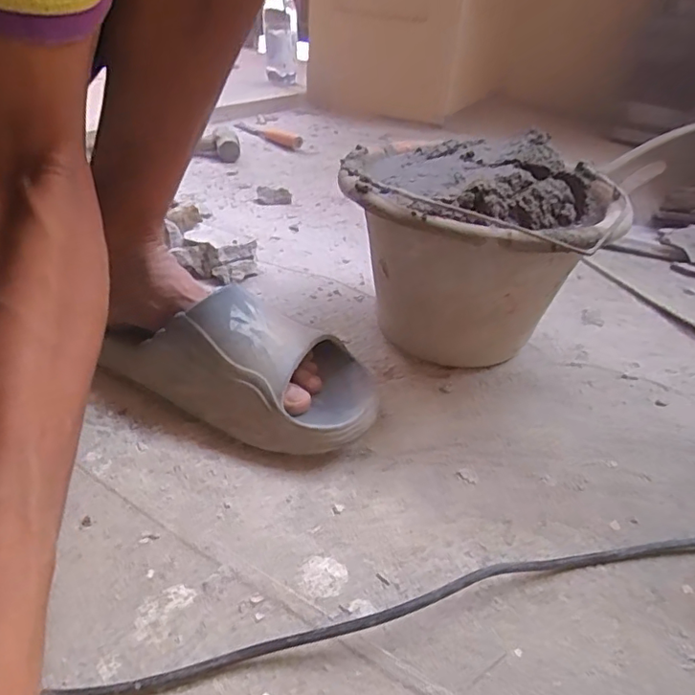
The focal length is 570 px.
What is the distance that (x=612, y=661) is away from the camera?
12.66 inches

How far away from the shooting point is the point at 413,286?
0.504m

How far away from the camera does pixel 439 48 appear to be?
4.023 ft

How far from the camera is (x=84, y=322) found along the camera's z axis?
25.3 centimetres

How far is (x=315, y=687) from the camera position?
29.7 cm

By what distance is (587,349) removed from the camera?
0.584 meters

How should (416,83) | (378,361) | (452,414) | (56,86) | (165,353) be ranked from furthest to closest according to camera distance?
(416,83) > (378,361) > (452,414) > (165,353) > (56,86)

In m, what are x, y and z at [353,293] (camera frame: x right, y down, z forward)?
(0.007, -0.062, 0.648)

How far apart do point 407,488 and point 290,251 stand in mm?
407

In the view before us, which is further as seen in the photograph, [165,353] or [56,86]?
[165,353]

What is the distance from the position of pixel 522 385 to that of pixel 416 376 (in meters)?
0.100

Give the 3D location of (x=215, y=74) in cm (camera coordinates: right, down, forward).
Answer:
(-8.3, -17.3, 36.0)

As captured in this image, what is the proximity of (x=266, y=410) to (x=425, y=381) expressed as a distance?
171 mm

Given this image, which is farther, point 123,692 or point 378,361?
point 378,361

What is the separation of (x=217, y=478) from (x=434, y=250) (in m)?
0.241

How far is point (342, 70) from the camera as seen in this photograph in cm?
140.6

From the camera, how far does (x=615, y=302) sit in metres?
0.689

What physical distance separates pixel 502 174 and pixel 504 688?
1.228 feet

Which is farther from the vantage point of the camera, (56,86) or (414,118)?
(414,118)

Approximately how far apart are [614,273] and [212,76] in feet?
1.926

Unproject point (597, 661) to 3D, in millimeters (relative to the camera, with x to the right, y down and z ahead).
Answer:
(141, 177, 321)

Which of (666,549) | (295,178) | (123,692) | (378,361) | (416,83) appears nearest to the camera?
(123,692)

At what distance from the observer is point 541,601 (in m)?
0.349
